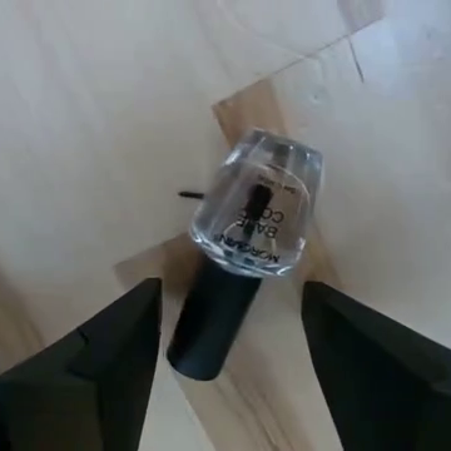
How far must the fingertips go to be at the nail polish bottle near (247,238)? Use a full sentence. The nail polish bottle near (247,238) lies roughly 28 mm from the fingertips.
